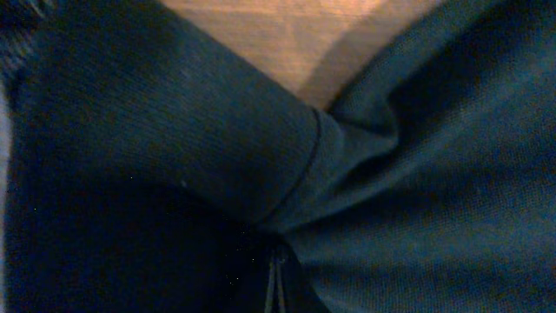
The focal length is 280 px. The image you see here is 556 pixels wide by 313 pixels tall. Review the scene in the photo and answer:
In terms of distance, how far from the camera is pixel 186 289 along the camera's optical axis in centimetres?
10.2

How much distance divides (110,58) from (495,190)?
148 mm

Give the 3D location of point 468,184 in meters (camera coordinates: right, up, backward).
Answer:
(0.074, -0.011, -0.110)

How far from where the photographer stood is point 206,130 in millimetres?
99

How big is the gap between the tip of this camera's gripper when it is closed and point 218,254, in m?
0.024

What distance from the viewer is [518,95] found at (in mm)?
108

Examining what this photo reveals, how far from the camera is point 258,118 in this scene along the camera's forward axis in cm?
10.1

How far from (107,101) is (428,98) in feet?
0.381

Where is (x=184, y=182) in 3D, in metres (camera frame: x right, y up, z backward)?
(-0.035, -0.009, -0.103)

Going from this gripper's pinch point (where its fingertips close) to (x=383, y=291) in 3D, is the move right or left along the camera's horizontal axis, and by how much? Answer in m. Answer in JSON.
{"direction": "right", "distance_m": 0.041}

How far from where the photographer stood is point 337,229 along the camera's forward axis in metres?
0.107

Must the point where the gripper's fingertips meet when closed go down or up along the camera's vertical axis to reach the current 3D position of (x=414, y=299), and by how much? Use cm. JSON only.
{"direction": "down", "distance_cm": 2.1}

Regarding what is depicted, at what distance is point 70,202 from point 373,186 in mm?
109

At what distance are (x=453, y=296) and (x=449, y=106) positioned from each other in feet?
0.242

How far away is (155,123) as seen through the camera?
0.313ft

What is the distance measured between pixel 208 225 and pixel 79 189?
4.6 centimetres

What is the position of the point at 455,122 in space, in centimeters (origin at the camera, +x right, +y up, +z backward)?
(6.6, 1.3, -10.5)

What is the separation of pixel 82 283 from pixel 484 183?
0.503 ft

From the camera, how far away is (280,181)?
10.2cm

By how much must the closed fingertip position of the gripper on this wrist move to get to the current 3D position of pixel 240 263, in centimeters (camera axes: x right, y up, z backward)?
(-1.4, -0.6, -0.9)

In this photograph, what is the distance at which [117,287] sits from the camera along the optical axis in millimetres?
99

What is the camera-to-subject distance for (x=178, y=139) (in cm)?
9.8
